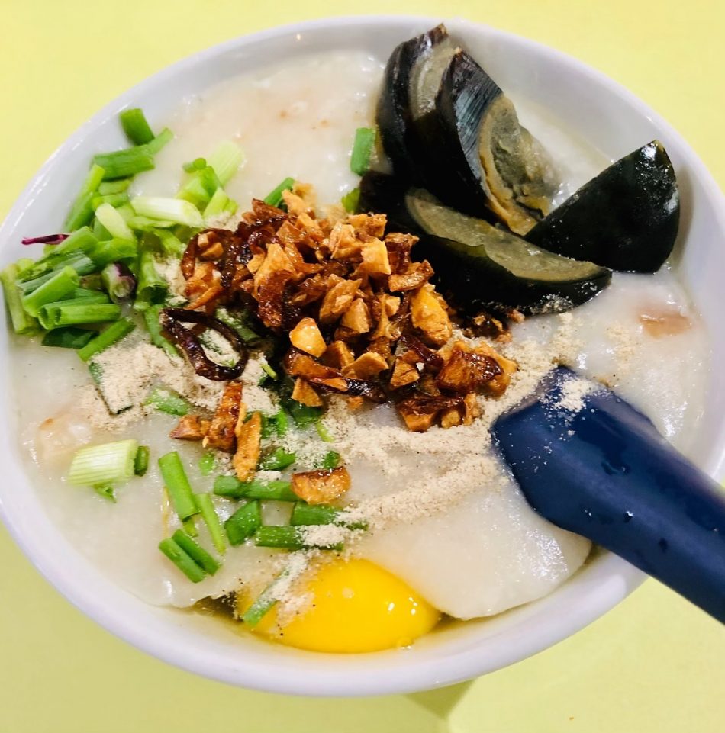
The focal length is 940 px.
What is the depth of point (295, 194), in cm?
22.0
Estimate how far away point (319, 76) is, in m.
0.238
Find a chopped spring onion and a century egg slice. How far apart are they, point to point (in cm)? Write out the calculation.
Chopped spring onion: at (286, 538), depth ≈ 18.7 cm
Century egg slice: at (481, 254), depth ≈ 19.8 cm
Difference across the image ≈ 7.1 cm
Depth difference = 19.8 − 18.7 = 1.1 cm
Distance = √(difference across the image² + depth difference²) = √(7.1² + 1.1²) = 7.2 cm
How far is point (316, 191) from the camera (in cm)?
22.6
